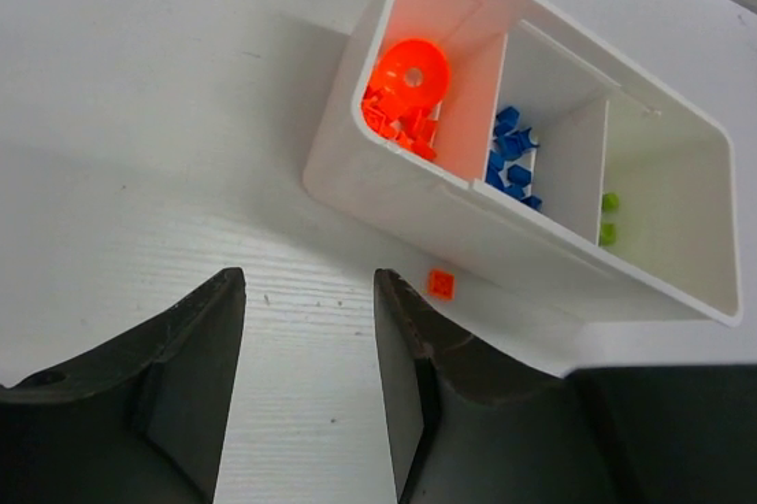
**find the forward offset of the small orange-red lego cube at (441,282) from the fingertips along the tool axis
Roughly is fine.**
10 centimetres

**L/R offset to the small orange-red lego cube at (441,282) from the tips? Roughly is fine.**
Right 7 centimetres

